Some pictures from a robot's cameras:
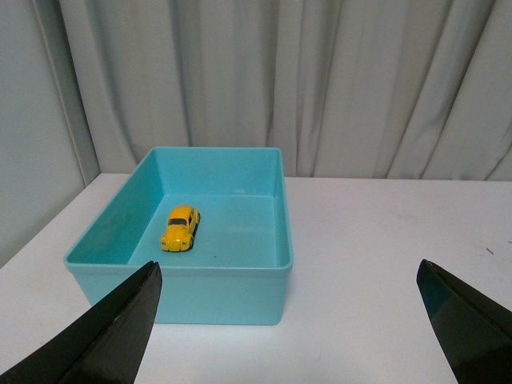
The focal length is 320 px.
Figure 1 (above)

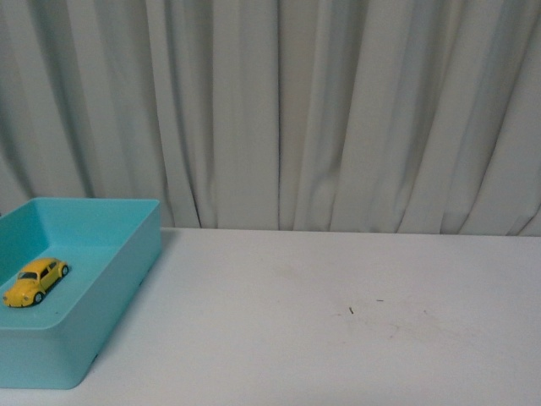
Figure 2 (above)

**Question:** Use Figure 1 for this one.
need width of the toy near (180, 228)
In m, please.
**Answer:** 0.043

